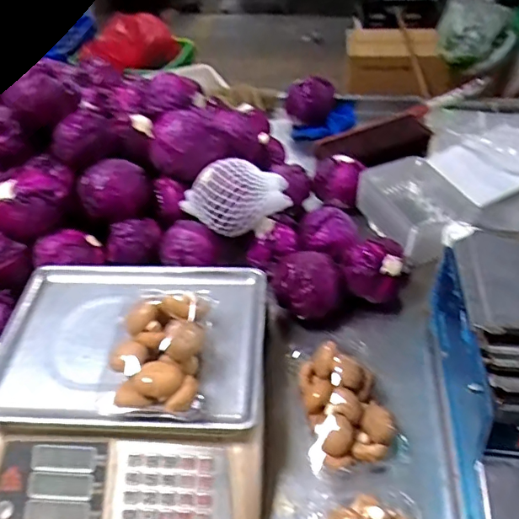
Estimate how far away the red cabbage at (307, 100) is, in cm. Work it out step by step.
Edges: (285, 100), (335, 100)
Physical span ~ 13.9 cm
Span in the image = 335 - 285 = 50 px
Focal length ~ 490 px
Distance = focal length * physical span / span in the image = 490 * 13.9 / 50 = 136.2 cm
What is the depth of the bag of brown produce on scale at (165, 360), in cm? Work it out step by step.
Edges: (167, 294), (167, 412)
Physical span ~ 14.3 cm
Span in the image = 412 - 294 = 118 px
Distance = focal length * physical span / span in the image = 490 * 14.3 / 118 = 59.4 cm
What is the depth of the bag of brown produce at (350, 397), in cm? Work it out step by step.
Edges: (327, 341), (363, 462)
Physical span ~ 16.9 cm
Span in the image = sqrt((363 - 327)**2 + (462 - 341)**2) = 126 px
Distance = focal length * physical span / span in the image = 490 * 16.9 / 126 = 65.7 cm
